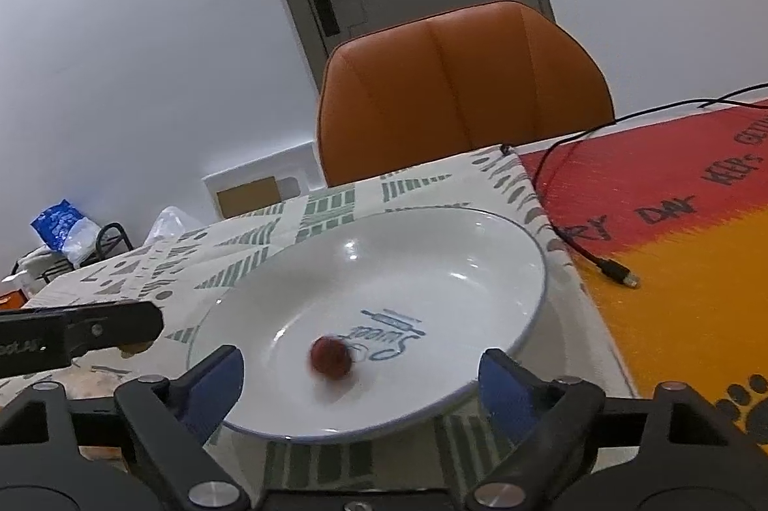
Operator: Not the length, the width: how wide is the red fruit at pixel (328, 356) (cm)? Round it.
Robot: 2
Operator: Which is farther from the spot the photo was taken from, the white plate at pixel (422, 289) or the red fruit at pixel (328, 356)?
Robot: white plate
